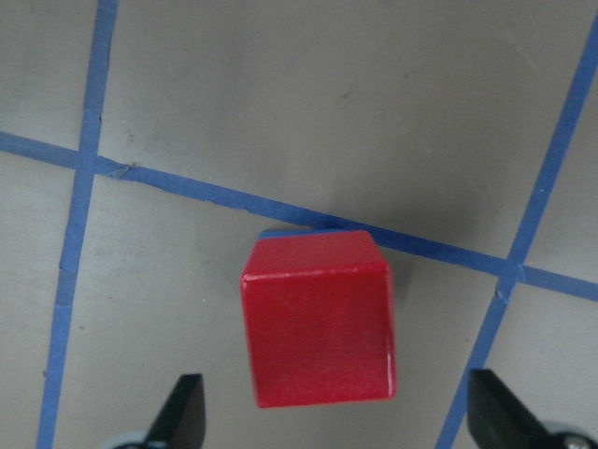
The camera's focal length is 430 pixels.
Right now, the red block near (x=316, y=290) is 1.6 inches from the gripper tips.
